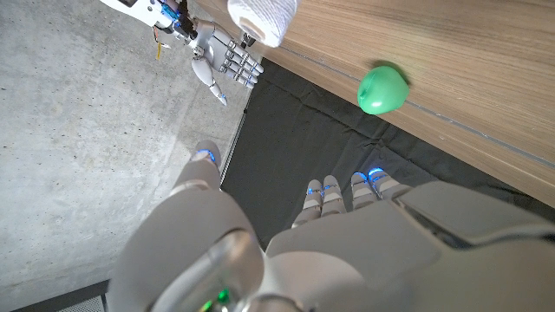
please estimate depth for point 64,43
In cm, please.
61.1

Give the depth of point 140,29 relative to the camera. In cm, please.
71.6

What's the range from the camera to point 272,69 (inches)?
42.1

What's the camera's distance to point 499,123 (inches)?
10.7

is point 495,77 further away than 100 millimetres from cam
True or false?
True.

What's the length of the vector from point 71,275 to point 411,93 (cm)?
168.6

